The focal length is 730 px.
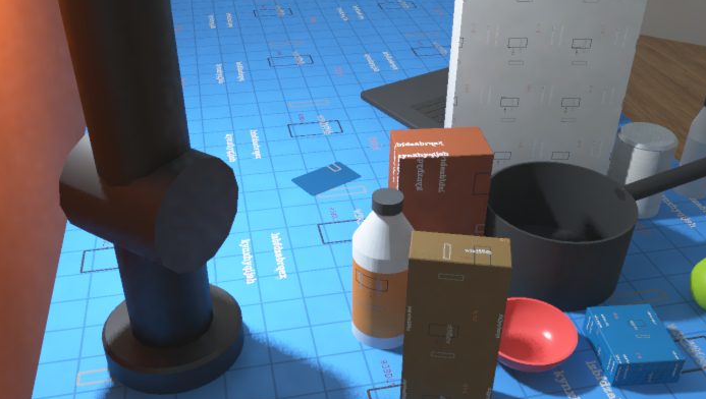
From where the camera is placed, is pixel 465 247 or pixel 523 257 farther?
pixel 523 257

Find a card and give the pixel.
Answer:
(325,178)

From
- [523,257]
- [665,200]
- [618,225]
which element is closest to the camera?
[523,257]

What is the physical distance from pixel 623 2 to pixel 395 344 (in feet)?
1.457

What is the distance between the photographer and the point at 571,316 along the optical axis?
0.789 metres

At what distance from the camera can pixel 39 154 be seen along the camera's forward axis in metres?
0.827

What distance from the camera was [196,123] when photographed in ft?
3.830

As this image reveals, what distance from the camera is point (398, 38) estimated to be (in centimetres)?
149.9

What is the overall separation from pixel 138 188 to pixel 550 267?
1.399 feet

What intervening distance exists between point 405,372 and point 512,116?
361 millimetres

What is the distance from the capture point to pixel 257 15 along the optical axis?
1.605 metres

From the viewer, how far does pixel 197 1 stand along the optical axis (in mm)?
1684

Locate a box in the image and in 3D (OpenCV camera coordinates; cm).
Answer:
(544, 63), at (21.8, -15.5, 82.7)

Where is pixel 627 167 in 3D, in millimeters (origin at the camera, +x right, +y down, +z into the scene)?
(345, -40, 911)

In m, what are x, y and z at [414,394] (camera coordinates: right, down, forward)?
(0.056, 0.179, 0.664)

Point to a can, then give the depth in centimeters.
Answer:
(642, 159), 89.5 centimeters

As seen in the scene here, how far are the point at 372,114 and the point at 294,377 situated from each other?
588 mm

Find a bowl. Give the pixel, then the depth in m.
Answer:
(535,336), 0.756 m

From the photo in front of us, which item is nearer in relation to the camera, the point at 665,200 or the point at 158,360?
the point at 158,360

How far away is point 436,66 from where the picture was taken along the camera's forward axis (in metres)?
1.374

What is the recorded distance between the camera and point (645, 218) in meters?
0.940
